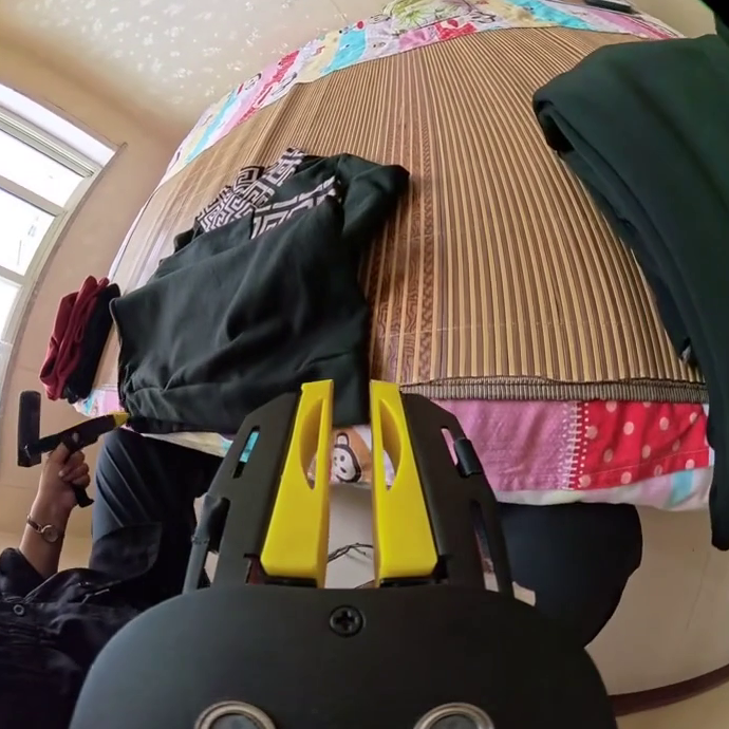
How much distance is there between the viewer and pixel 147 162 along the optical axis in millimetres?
1221

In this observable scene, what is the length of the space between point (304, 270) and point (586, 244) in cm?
23.5

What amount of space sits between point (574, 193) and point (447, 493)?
0.925ft

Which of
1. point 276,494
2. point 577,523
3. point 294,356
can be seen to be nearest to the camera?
point 276,494

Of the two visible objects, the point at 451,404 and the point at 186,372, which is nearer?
the point at 451,404

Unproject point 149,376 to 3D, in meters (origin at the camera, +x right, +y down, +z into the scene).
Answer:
(-0.308, 0.011, 0.359)

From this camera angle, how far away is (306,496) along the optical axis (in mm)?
70

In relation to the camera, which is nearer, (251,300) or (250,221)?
(251,300)

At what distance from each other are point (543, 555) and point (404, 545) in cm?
17.2

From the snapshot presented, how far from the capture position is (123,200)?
45.11 inches

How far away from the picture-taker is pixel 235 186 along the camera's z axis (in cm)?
44.5

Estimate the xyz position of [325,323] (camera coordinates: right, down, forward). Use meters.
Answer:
(-0.033, -0.036, 0.255)

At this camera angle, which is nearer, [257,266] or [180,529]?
[257,266]

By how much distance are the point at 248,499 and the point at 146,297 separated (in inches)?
18.37

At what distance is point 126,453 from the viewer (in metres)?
0.443

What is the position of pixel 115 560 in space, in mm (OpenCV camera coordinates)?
(-390, 298, 295)

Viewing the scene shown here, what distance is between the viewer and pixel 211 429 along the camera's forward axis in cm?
29.8

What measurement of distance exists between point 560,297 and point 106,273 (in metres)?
1.766

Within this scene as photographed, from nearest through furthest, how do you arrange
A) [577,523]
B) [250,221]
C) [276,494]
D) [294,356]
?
[276,494], [577,523], [294,356], [250,221]

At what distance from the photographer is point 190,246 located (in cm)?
41.0

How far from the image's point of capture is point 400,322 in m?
0.234

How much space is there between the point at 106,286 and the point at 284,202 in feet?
2.246

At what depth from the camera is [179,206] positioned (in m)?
0.656
